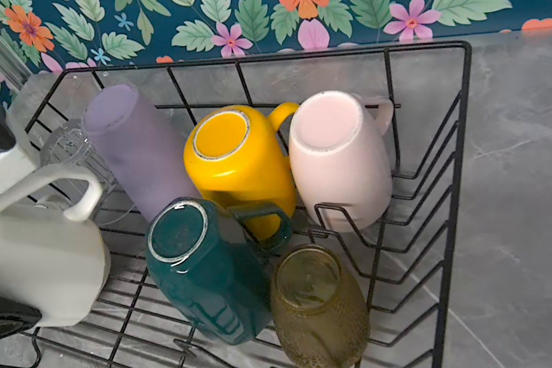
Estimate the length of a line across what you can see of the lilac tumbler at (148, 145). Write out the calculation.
True span: about 7.0 cm
Edge pixels: (111, 171), (174, 127)
Apparent span = sqrt((174 - 111)^2 + (171 - 127)^2) = 77 px
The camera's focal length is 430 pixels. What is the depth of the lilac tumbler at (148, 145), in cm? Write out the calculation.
Distance = focal length * true span / apparent span = 430 * 7.0 / 77 = 39.1 cm
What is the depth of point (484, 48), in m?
0.465
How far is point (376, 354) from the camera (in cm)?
34.9
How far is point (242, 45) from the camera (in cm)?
62.5
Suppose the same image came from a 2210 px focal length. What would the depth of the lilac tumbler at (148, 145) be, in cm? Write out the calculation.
Distance = focal length * true span / apparent span = 2210 * 7.0 / 77 = 200.9 cm
